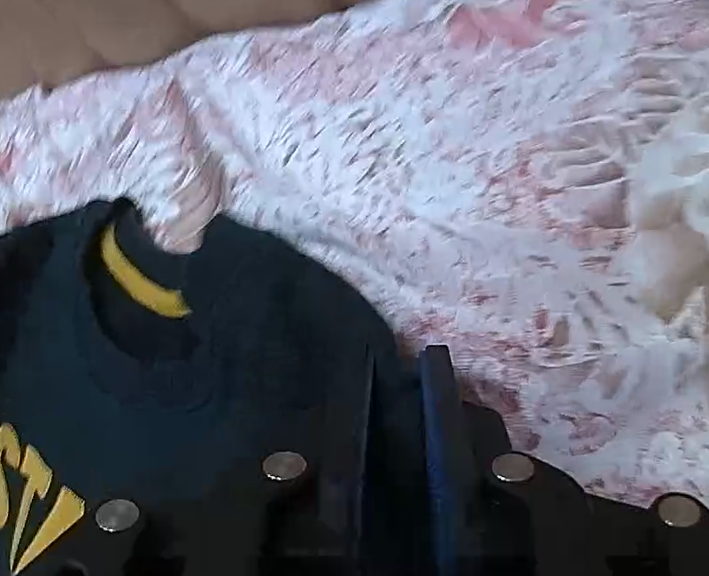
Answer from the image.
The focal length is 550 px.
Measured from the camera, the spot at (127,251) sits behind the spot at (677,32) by 7.6 cm.
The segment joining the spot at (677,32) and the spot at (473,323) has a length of 14.5 cm.
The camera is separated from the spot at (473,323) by 16.4 cm.
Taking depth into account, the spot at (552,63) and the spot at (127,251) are 21.0 cm apart.
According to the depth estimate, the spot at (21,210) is 35.3 cm from the camera.
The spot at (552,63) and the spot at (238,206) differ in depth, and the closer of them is the spot at (552,63).
